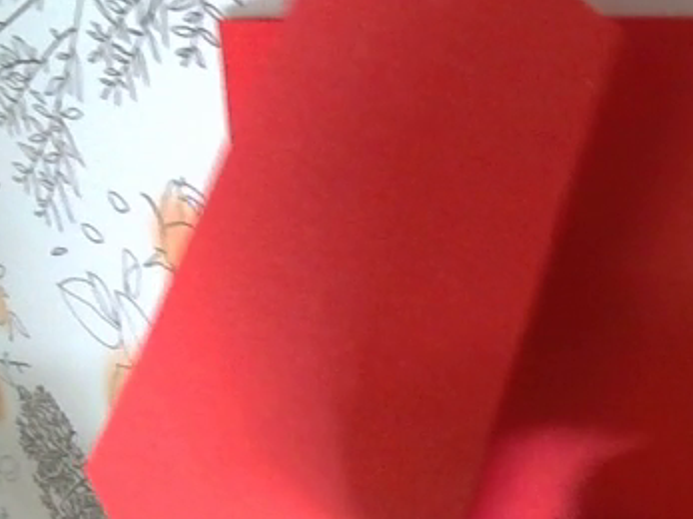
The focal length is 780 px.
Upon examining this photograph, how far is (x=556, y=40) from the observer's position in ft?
0.245

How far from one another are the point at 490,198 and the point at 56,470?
0.599 ft

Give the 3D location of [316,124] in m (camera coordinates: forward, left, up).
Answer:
(0.090, 0.003, 0.015)

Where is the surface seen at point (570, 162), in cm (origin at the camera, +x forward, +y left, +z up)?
(7.7, -2.2, 1.0)

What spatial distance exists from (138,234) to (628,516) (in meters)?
0.102

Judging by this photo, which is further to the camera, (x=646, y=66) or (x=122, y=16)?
(x=122, y=16)

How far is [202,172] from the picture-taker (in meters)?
0.129

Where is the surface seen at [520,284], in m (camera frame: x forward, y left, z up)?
(0.082, -0.019, -0.003)

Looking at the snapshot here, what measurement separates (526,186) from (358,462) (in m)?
0.042

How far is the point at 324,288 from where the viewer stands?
0.093 m

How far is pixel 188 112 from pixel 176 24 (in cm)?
1.3

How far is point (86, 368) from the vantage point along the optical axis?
187 mm

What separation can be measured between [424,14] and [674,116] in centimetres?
2.8

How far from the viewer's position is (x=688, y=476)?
7.7 cm

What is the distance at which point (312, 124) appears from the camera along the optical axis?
9.0 cm

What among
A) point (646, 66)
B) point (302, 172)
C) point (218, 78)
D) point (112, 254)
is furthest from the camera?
point (112, 254)

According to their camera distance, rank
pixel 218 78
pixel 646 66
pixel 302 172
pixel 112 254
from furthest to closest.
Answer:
pixel 112 254 → pixel 218 78 → pixel 302 172 → pixel 646 66

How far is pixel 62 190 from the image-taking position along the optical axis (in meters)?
0.168

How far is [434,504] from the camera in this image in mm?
96

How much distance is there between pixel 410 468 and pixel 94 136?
0.305ft

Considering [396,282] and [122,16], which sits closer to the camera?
[396,282]

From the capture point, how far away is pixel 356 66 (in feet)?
0.282

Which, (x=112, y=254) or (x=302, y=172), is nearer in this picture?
(x=302, y=172)
